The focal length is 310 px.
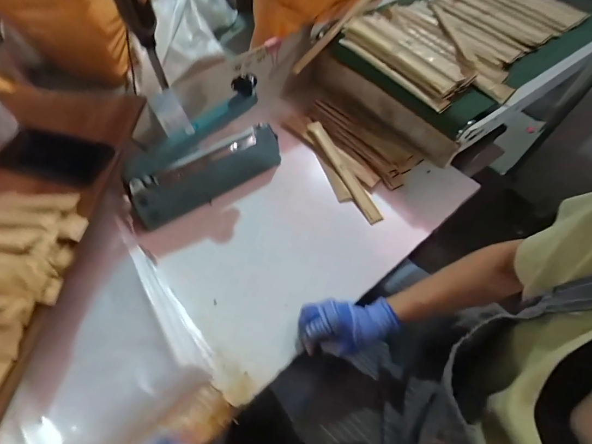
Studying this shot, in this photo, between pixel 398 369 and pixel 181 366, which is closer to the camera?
pixel 181 366

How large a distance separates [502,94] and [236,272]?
59.8 centimetres

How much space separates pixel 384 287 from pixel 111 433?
1.484 ft

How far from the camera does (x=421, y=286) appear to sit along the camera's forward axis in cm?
45.0

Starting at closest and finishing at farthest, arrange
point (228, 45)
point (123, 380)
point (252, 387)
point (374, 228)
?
point (123, 380) < point (252, 387) < point (374, 228) < point (228, 45)

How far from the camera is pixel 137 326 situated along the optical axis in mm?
446

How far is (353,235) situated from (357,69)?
1.209 ft

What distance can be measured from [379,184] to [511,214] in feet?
2.486

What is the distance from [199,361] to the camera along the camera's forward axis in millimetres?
451

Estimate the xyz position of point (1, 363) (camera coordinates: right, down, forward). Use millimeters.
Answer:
(-309, 148, 329)

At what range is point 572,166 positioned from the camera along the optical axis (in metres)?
0.981

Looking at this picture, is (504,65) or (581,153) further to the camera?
(581,153)

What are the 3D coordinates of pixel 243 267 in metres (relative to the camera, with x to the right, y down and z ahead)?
(-0.105, 0.091, 0.629)

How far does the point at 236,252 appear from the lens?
24.53 inches

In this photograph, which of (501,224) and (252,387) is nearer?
(252,387)

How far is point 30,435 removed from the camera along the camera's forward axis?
0.381 m

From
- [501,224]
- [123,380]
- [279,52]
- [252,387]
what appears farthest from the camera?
[501,224]

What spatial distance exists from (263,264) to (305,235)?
0.342 feet

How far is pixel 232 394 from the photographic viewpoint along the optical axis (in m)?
0.457

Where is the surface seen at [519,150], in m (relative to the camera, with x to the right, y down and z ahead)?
(0.698, -0.224, 0.980)

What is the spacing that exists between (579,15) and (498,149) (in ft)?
1.524

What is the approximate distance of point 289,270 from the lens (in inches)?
25.40

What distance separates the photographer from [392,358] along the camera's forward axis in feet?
1.760
